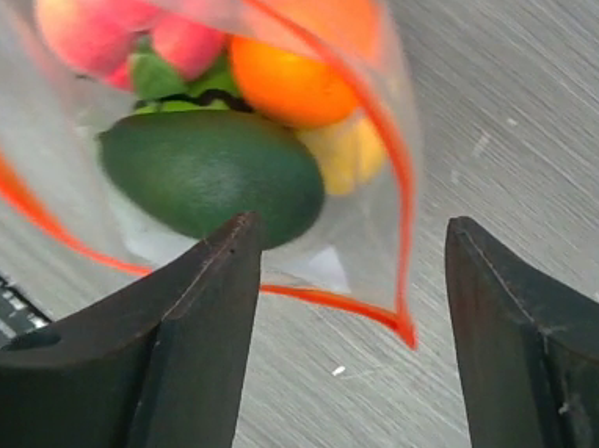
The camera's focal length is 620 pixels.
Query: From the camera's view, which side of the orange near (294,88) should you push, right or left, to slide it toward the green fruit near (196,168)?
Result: right
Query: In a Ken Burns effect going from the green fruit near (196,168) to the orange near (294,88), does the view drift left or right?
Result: right
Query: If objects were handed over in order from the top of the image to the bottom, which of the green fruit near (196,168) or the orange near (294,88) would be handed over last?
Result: the green fruit
